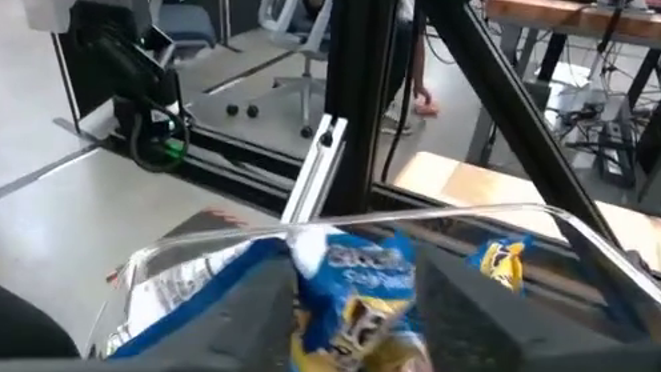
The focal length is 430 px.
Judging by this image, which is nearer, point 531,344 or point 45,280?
point 531,344

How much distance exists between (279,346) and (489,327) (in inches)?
1.49

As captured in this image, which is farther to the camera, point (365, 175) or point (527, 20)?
point (527, 20)

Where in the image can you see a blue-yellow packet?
(352, 310)

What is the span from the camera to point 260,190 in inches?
15.40

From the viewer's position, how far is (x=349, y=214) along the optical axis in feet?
1.089

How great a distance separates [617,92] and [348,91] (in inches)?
84.37

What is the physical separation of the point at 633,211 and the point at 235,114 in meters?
1.904

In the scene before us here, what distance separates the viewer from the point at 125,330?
176mm

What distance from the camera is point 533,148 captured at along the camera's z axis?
261 mm

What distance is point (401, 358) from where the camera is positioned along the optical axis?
0.529ft

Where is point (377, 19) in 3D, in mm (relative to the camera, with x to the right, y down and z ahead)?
(27, -97, 258)

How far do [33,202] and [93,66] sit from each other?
147.9cm

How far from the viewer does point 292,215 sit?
29.2 cm

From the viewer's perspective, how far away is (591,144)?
64.67 inches

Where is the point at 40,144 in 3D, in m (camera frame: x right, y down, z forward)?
(-1.305, -0.186, 1.873)

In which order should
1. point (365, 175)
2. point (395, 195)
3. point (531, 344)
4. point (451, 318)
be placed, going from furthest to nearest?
1. point (395, 195)
2. point (365, 175)
3. point (451, 318)
4. point (531, 344)

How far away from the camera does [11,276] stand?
124.9 cm
